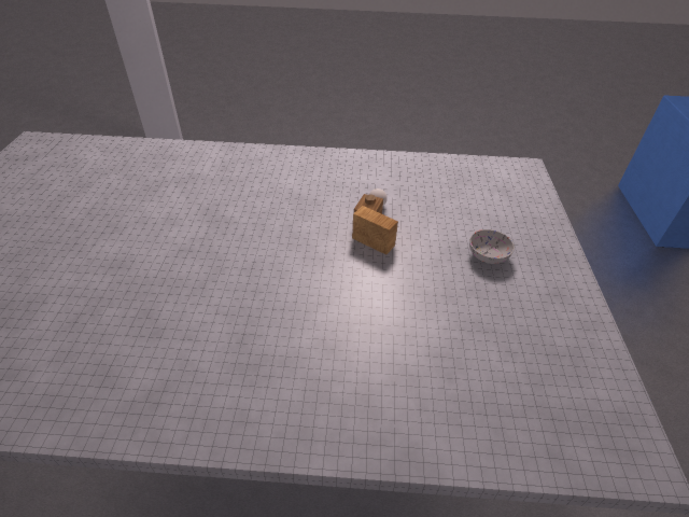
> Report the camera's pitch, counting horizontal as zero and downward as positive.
approx. 43°
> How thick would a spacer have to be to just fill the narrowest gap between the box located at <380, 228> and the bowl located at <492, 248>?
approx. 0.145 m
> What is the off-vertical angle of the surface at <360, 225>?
approx. 0°
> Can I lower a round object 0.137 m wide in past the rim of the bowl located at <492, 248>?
no
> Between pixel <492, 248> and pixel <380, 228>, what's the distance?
approx. 0.240 m
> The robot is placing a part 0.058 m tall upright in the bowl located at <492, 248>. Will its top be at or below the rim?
no
